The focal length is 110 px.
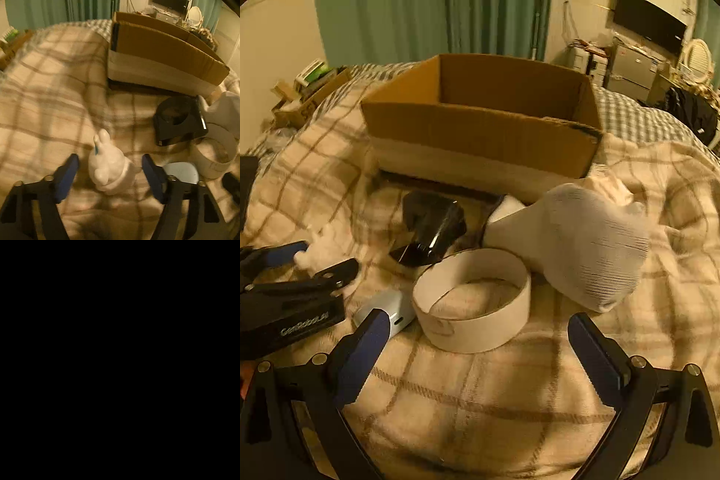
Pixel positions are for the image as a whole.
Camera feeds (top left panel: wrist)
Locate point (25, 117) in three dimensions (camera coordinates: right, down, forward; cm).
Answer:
(-11.5, -0.5, 10.5)

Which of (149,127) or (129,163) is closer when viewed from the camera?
(129,163)

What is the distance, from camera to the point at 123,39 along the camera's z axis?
108mm

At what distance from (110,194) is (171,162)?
0.287 feet

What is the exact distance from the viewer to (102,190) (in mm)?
104

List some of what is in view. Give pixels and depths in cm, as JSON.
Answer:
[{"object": "small light blue case", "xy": [182, 172], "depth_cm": 10.4}, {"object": "blanket", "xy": [40, 92], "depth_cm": 12.0}]

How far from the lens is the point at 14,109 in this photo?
0.305ft

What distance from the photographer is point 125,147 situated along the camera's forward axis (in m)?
0.151

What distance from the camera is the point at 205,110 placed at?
14.1 centimetres

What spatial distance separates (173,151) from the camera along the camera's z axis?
0.477 feet

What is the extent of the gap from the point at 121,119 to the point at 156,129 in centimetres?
5.1

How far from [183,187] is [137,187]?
0.215 ft

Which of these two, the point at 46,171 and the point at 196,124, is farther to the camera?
the point at 196,124

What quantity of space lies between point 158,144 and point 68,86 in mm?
148

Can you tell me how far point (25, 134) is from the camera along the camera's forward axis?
104 mm

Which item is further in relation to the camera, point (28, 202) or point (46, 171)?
point (46, 171)

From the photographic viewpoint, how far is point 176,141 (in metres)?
0.134

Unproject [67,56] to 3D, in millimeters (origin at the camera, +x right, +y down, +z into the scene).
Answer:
(-94, -120, 173)
